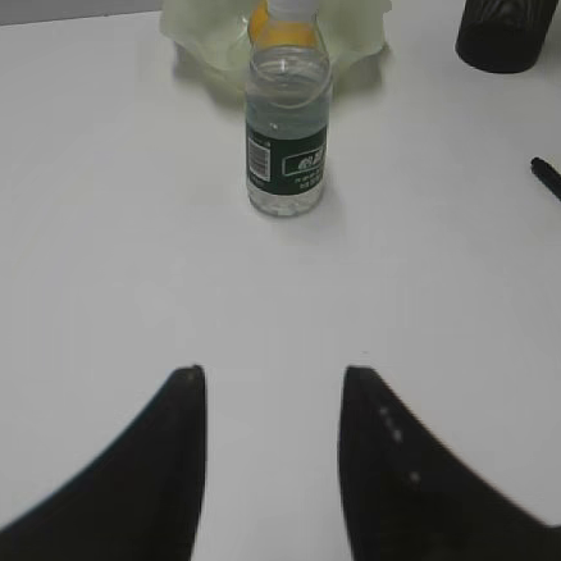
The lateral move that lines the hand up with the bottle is 1.5 cm to the right.
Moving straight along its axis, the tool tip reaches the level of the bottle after 30.2 cm.
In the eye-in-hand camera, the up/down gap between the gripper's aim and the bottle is 3.6 cm up.
